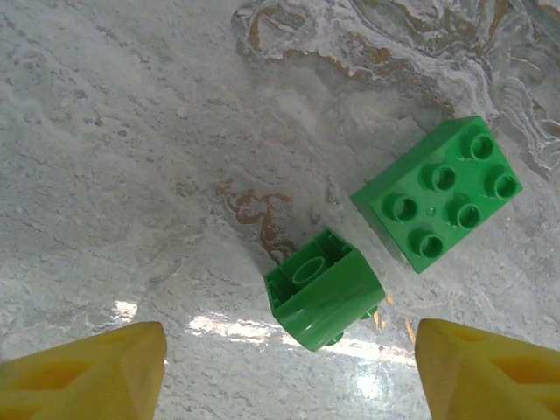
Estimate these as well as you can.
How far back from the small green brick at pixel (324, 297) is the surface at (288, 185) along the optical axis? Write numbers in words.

twenty-five millimetres

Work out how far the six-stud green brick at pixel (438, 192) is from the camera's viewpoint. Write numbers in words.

one hundred fourteen millimetres

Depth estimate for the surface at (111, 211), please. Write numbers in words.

one hundred nineteen millimetres

